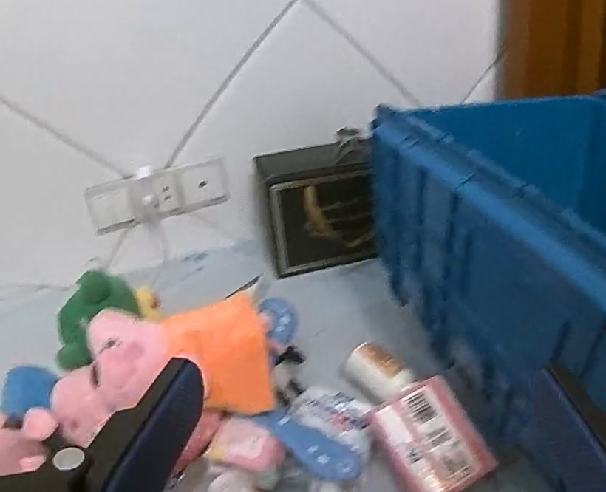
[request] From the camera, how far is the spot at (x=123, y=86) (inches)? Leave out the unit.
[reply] 26.3
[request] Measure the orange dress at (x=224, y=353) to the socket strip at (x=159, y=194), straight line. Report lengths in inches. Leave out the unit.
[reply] 17.1
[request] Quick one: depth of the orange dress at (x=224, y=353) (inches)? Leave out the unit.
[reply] 16.6
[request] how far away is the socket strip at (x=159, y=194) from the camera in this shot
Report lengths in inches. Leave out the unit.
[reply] 30.3
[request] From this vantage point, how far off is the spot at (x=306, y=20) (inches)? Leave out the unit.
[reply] 28.1
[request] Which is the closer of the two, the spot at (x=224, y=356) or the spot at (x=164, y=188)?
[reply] spot at (x=224, y=356)
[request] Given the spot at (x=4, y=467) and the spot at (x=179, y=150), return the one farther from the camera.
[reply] spot at (x=179, y=150)
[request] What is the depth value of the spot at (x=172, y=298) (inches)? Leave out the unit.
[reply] 29.2
